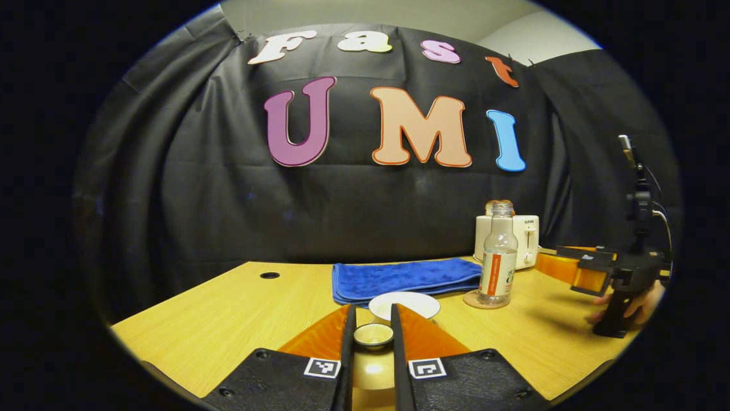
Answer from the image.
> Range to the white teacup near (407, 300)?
234 mm
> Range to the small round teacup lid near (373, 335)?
100 mm
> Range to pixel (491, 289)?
257 mm
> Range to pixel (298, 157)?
599 mm
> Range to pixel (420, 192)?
630 mm
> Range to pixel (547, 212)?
638 mm
